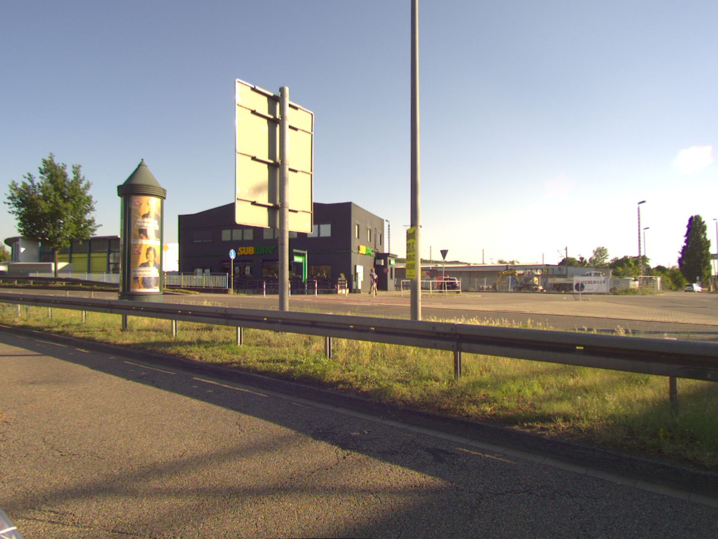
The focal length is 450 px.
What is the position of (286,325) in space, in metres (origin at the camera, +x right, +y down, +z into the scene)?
(-1.04, 0.78, 6.36)

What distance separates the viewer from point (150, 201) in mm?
15797

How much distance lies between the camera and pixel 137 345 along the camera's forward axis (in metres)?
8.09

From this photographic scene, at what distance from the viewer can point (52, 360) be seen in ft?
24.5

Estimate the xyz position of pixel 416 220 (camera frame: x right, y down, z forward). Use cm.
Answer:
(103, -87, 824)

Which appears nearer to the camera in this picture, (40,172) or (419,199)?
(419,199)

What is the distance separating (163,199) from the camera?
54.6ft

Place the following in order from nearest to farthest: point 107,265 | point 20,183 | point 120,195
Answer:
point 120,195 < point 20,183 < point 107,265

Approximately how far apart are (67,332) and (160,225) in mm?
7042

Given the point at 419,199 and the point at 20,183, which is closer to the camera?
the point at 419,199

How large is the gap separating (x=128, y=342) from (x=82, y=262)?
52827 mm

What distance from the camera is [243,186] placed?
943 cm

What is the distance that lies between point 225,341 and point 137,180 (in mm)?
10012

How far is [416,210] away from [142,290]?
38.2ft

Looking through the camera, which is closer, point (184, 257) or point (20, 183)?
point (20, 183)

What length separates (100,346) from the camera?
825cm

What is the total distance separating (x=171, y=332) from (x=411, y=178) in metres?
5.68

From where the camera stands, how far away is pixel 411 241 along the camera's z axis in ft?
27.4

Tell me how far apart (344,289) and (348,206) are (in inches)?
278

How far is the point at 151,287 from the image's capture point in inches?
623

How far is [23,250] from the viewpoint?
52.4 meters

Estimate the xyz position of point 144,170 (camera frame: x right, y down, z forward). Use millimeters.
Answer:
(-7958, -3557, 16048)

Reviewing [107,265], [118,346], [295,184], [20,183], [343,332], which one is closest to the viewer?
[343,332]
